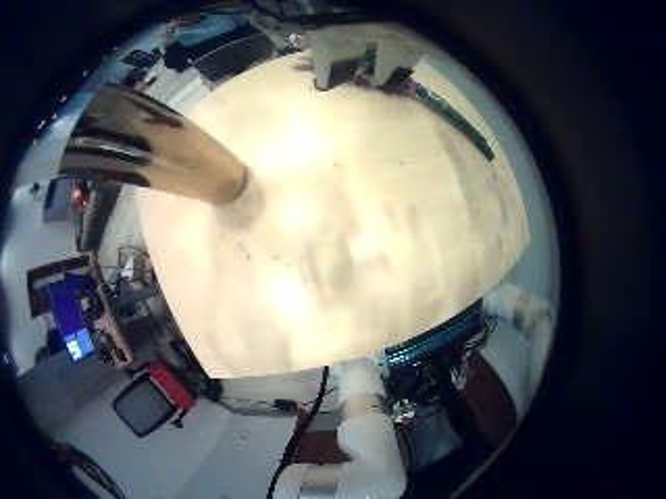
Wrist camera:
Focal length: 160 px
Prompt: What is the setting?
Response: It is a cluttered indoor room with electronic equipment.

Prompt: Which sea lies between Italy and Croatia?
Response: The Adriatic Sea

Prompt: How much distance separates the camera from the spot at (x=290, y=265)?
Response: The camera is 274 mm from the spot at (x=290, y=265).

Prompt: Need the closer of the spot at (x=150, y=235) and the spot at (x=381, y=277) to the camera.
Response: The spot at (x=381, y=277) sits closer.

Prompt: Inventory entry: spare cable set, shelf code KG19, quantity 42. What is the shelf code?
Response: The shelf code is KG19.

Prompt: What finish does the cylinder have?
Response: Shiny and reflective

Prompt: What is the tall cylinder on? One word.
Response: Table

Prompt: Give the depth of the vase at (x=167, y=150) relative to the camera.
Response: Around 110 mm.

